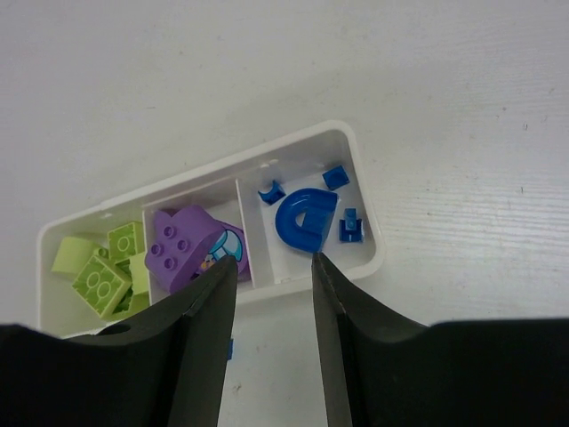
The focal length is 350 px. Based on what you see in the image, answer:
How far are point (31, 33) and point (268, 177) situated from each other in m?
0.441

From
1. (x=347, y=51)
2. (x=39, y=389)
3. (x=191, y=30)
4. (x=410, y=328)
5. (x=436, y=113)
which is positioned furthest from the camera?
(x=191, y=30)

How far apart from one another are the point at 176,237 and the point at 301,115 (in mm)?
144

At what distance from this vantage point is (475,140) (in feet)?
0.807

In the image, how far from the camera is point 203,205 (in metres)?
0.295

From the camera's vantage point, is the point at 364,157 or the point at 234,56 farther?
the point at 234,56

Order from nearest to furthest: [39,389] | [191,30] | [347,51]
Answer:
[39,389] → [347,51] → [191,30]

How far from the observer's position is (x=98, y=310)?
0.266 meters

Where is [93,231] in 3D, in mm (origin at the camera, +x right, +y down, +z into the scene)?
(-172, 14, 313)

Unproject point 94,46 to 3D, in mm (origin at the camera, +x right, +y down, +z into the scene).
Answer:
(-228, -201, 413)

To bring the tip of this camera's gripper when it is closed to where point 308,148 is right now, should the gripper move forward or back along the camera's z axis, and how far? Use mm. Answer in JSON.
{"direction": "forward", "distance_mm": 86}

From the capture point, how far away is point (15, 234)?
1.298 feet

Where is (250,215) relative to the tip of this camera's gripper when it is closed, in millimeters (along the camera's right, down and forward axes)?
(-21, -19, 111)

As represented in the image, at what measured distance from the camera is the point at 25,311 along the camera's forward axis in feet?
1.199

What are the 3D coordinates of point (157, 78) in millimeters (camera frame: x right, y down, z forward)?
(-135, -144, 366)

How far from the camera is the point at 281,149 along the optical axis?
0.757 feet

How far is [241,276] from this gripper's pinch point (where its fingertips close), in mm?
107

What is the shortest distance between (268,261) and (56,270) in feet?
0.586

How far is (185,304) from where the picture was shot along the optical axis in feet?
0.299

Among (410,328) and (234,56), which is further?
(234,56)

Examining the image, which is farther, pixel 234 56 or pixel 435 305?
pixel 234 56

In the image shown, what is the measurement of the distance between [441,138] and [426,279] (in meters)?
0.103

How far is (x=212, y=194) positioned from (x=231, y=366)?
13.7 centimetres

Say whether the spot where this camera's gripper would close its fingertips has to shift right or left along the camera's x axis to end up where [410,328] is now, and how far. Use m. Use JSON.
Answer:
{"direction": "right", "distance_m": 0.030}

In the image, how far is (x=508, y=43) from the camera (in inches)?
9.89

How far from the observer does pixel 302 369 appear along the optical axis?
10.06 inches

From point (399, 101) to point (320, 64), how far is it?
0.256ft
